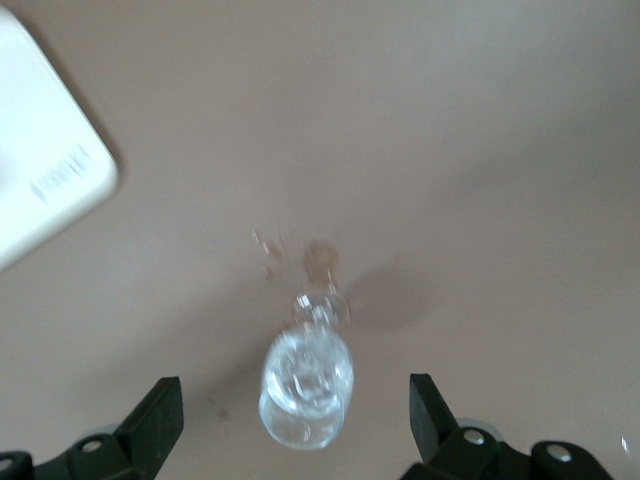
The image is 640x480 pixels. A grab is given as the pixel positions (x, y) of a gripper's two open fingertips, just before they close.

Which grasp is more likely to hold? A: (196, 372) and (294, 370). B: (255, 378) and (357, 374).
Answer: B

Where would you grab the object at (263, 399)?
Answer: [[253, 389], [351, 413]]

